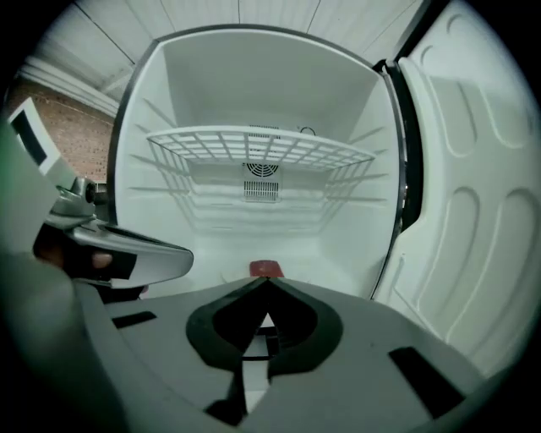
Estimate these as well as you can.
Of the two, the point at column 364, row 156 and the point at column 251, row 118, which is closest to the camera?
point at column 364, row 156
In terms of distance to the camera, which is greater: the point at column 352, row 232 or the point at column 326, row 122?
point at column 326, row 122
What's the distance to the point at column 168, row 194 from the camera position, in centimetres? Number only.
19.4
